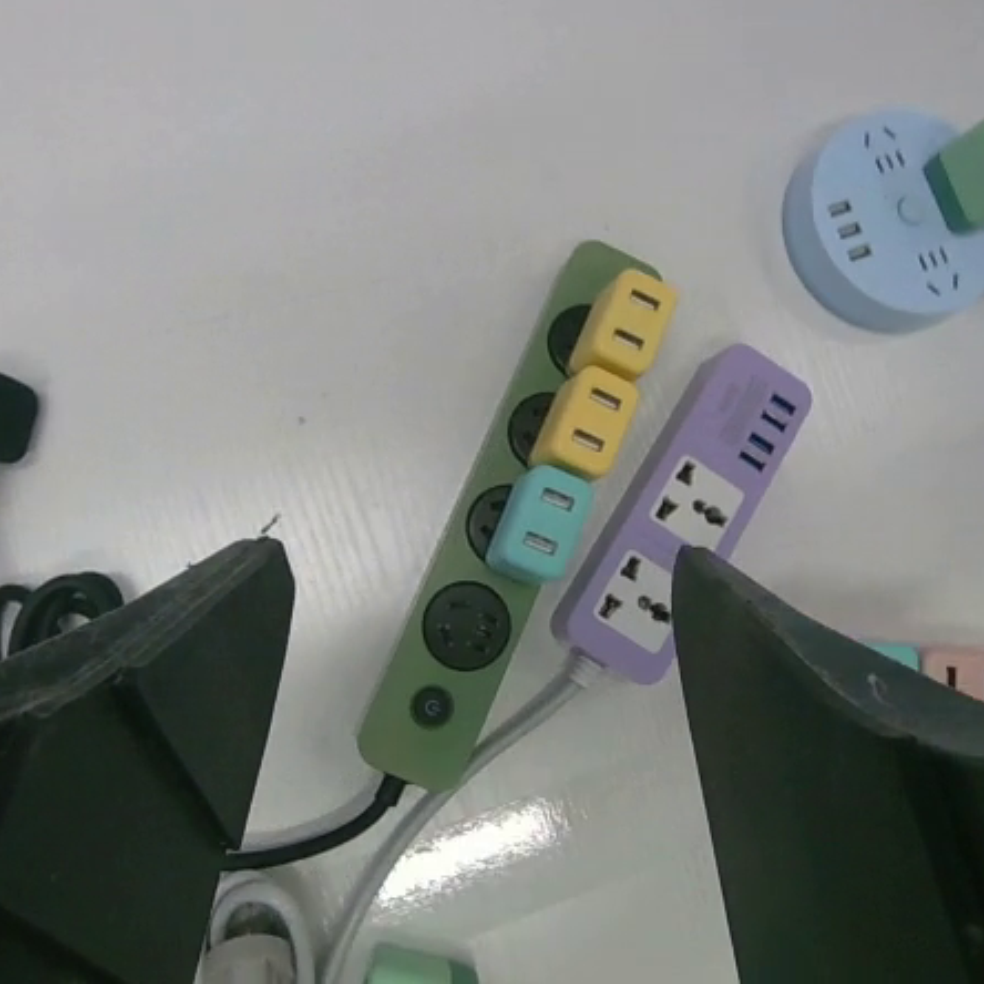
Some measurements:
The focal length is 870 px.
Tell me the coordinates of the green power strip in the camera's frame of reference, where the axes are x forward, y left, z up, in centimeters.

[35.6, 2.2, -8.0]

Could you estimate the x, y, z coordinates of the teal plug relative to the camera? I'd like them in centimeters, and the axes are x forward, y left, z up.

[32.3, -1.6, -2.4]

